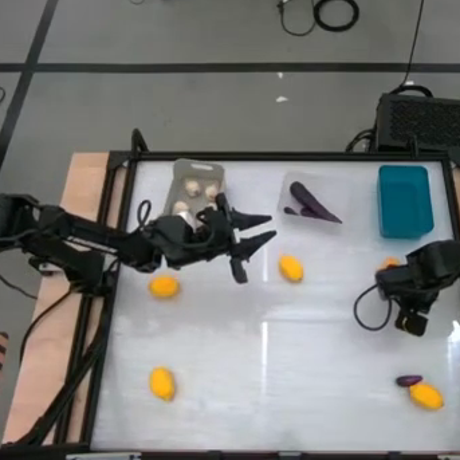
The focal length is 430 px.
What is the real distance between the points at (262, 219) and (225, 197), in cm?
8.3
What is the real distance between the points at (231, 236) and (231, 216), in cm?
4.3
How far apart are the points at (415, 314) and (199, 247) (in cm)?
46.0
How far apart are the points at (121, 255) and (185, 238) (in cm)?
13.6
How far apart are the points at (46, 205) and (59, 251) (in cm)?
15.2
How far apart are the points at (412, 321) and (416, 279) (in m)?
0.136
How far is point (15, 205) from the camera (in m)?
0.704
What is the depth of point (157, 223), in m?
0.746
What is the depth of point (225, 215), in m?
0.852
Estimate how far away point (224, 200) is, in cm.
83.8
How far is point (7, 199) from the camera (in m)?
0.696
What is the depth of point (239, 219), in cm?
82.7
